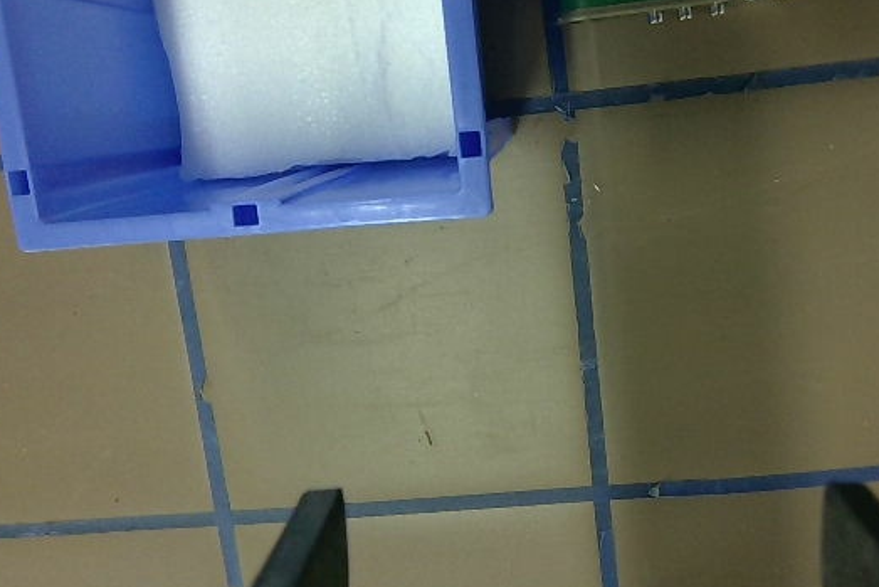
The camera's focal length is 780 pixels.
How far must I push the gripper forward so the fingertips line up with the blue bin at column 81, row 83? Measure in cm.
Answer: 20.8
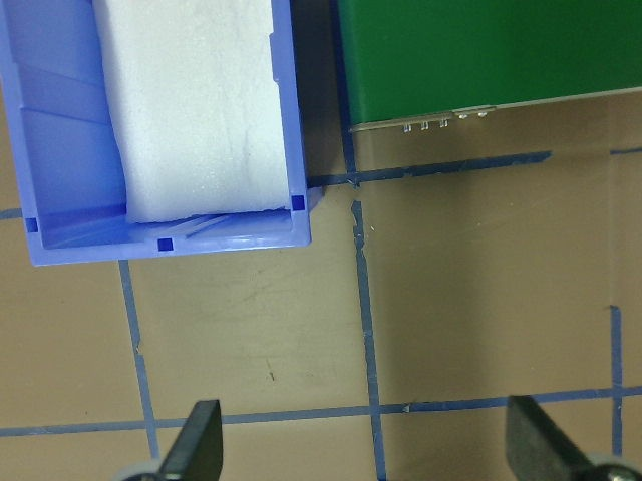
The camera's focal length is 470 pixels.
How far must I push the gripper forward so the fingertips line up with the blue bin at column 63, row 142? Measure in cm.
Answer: 21.0
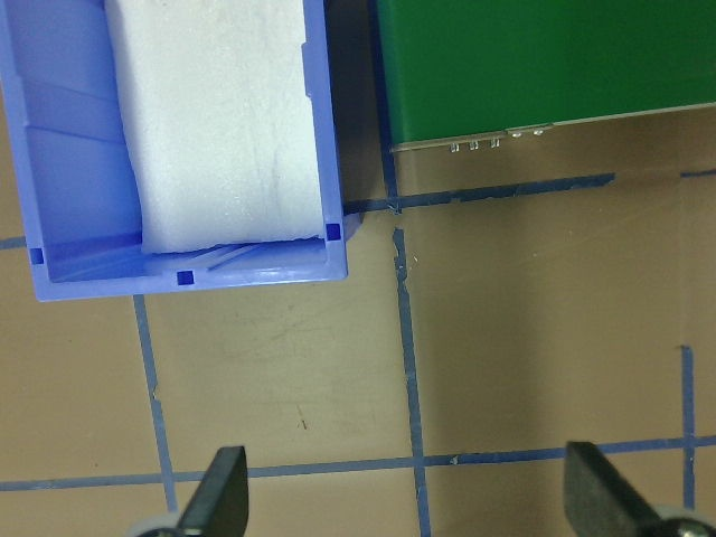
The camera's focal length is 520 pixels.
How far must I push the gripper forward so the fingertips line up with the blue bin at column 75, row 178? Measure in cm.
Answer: 21.1
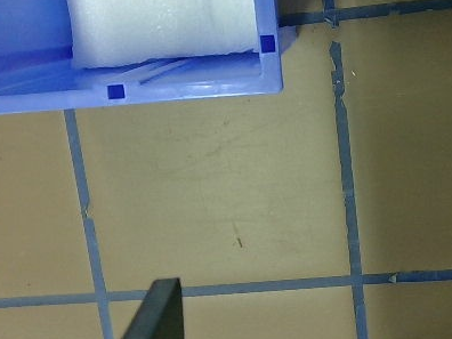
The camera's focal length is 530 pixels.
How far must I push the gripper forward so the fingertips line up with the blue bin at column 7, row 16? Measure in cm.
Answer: 21.0
